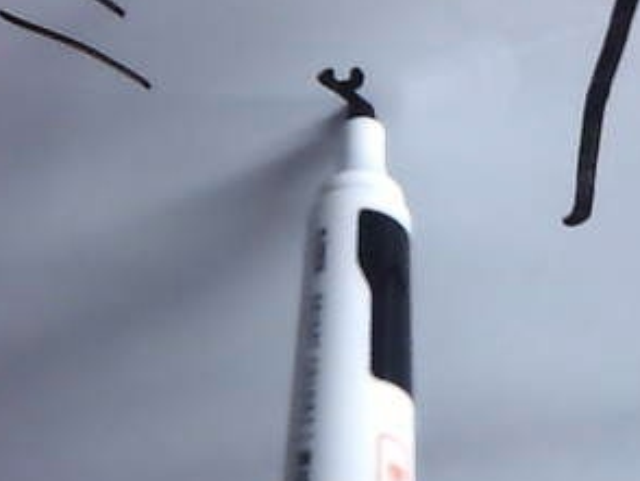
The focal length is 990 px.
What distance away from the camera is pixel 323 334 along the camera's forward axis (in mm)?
123

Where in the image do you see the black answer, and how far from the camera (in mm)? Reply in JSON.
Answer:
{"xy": [604, 81], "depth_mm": 143}

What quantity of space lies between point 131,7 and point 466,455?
0.358 ft

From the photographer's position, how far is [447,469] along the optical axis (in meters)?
0.210

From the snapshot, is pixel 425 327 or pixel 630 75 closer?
pixel 630 75

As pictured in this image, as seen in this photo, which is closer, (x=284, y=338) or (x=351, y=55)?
(x=351, y=55)

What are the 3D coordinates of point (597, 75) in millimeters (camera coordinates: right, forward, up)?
(41, 143, 25)

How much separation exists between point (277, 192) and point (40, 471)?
138 mm

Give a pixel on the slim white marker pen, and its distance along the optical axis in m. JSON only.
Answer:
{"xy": [347, 442], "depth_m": 0.110}

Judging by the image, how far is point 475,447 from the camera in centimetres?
20.2

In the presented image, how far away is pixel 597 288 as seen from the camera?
165mm

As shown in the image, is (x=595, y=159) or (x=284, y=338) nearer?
(x=595, y=159)

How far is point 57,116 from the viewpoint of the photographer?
19.7 centimetres

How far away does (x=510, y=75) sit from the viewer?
149mm

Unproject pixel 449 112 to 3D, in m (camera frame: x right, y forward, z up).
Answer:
(0.021, 0.158, 0.021)

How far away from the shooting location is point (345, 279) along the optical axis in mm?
128

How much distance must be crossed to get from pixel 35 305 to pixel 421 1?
129mm

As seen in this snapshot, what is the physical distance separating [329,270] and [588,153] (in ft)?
0.161

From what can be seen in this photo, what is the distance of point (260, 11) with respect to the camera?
0.163 metres
